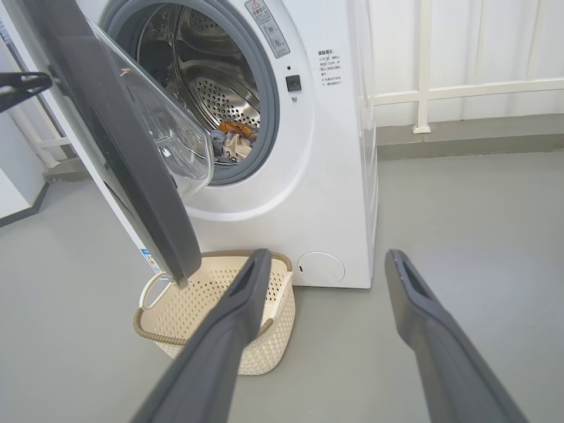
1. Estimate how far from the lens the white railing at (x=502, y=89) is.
The white railing at (x=502, y=89) sits about 95.7 cm away.
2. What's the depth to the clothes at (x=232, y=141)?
60.8 cm, roughly.
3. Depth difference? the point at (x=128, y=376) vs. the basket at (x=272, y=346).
About 10.3 cm further away.
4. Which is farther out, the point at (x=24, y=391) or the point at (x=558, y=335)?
The point at (x=24, y=391) is further away.
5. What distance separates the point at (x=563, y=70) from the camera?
Depth: 89.1 cm.
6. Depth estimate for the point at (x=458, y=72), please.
It's roughly 100.3 cm from the lens.
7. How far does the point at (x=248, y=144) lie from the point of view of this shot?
I'd say 61.4 cm.
